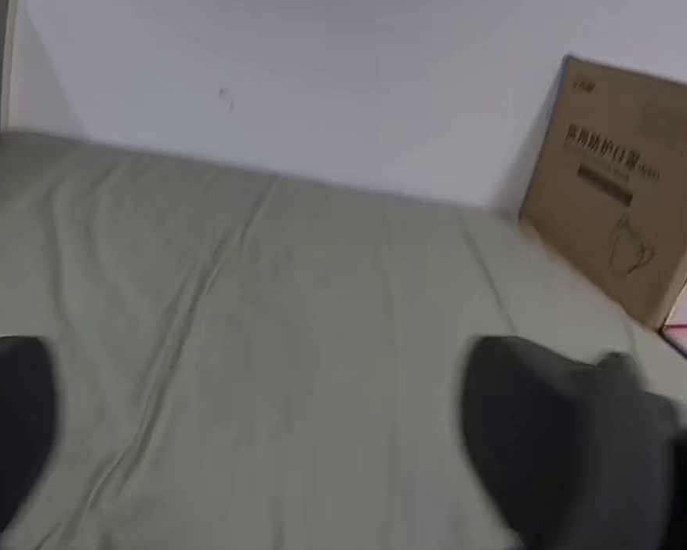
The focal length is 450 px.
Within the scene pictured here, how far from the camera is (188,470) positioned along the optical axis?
0.38 metres

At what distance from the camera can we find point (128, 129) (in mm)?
986

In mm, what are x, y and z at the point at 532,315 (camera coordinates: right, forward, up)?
(350, 806, -89)

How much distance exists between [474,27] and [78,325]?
111.5cm

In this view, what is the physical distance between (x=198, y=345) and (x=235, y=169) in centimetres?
67.5

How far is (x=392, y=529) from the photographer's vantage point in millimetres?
387

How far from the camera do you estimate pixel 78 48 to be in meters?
0.85

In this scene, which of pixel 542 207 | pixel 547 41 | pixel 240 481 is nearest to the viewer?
pixel 240 481

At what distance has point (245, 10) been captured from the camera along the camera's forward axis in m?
0.89

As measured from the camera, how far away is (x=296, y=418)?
0.48 meters

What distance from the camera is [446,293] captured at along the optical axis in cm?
80.4

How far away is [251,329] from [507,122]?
0.98m

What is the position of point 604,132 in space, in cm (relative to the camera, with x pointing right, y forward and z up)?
(68.8, 100.5, 31.3)

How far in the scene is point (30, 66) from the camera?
2.751ft

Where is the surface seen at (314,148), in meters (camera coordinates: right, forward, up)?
(-0.070, 1.112, 0.322)

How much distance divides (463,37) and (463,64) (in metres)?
0.07

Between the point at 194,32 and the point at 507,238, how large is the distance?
3.090ft

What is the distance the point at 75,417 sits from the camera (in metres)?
0.38

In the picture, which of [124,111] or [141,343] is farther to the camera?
[124,111]

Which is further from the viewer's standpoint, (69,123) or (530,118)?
(530,118)

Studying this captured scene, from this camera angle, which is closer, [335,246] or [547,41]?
[335,246]

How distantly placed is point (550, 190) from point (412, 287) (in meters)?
0.69

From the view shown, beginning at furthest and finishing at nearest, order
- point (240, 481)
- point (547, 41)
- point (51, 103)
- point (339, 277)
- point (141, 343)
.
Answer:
point (547, 41) > point (51, 103) > point (339, 277) > point (141, 343) > point (240, 481)
